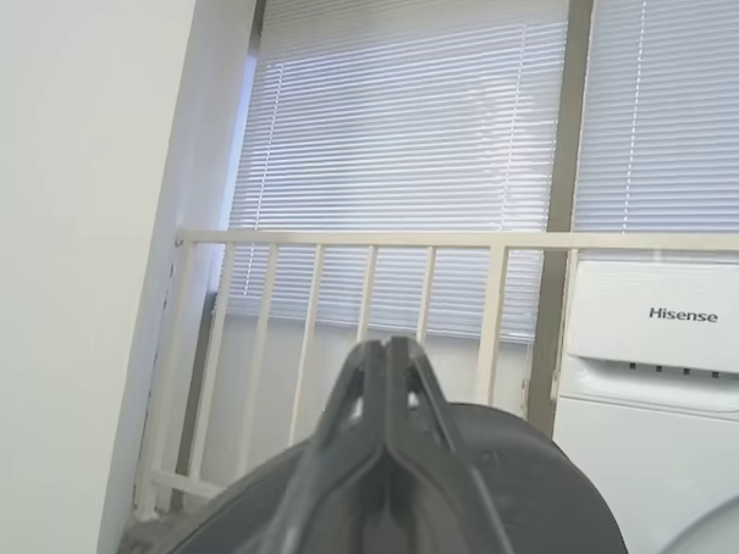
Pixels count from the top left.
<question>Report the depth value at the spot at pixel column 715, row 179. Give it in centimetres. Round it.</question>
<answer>127</answer>
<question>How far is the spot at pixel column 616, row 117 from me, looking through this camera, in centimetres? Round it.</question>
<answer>138</answer>
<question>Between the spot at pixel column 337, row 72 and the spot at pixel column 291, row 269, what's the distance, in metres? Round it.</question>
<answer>0.61</answer>
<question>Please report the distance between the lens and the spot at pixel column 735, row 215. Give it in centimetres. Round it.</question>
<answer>124</answer>
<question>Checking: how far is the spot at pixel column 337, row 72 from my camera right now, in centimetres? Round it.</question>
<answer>177</answer>
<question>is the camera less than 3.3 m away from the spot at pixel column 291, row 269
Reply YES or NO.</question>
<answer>YES.</answer>
